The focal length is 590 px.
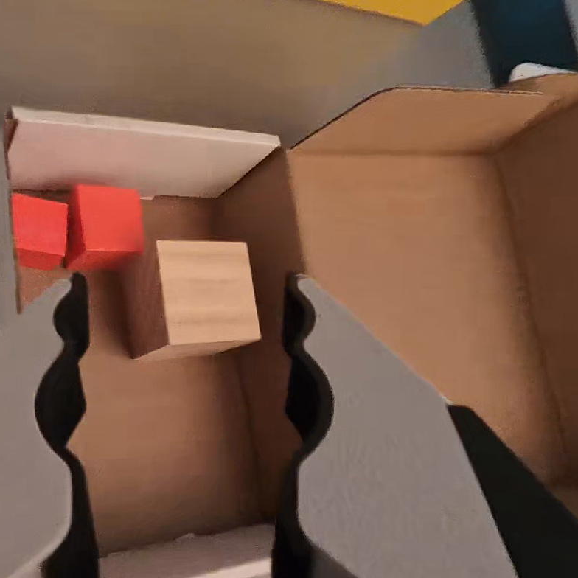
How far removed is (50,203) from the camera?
0.209 metres

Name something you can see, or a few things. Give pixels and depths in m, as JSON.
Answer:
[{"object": "box lid", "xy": [481, 296], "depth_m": 0.263}, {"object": "open mailer box", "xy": [175, 450], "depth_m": 0.235}]

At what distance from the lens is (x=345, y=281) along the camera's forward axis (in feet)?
0.779

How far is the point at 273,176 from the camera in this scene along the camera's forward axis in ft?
0.810

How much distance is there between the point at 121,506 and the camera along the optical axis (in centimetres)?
21.7

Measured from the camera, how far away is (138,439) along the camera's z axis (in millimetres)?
228

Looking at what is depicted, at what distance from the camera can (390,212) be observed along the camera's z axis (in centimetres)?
25.5

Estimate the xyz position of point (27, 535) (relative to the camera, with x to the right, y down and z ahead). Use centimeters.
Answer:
(-3.2, 3.0, 6.6)

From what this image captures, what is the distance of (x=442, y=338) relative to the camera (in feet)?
0.820

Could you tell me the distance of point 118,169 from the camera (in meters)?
0.227
